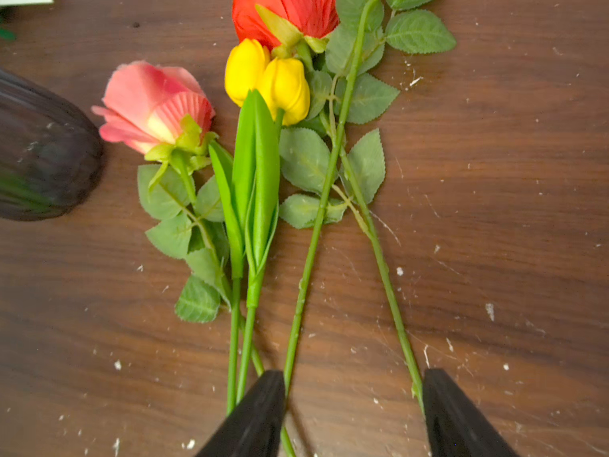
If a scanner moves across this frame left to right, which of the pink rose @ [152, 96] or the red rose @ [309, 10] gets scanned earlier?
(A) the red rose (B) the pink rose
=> B
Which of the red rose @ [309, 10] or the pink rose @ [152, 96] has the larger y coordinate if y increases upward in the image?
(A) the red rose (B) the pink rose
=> A
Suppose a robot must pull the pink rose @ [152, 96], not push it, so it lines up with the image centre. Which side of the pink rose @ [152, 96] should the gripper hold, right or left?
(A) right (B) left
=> A
